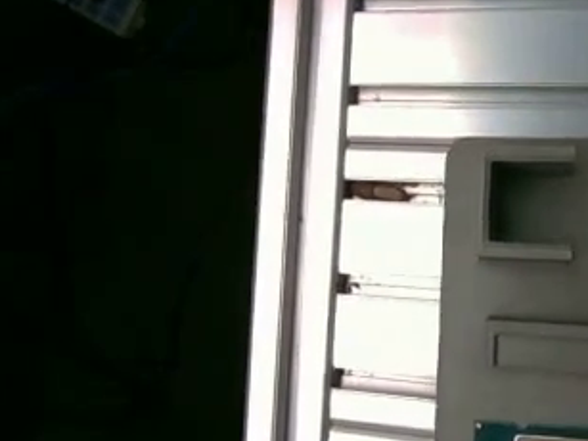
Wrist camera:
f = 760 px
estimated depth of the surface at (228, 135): 1157 millimetres
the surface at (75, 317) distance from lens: 1211 millimetres
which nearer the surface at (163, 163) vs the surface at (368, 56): the surface at (368, 56)
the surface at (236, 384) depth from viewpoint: 1127 millimetres
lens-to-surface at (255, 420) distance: 317 millimetres
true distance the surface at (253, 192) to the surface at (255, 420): 833 millimetres
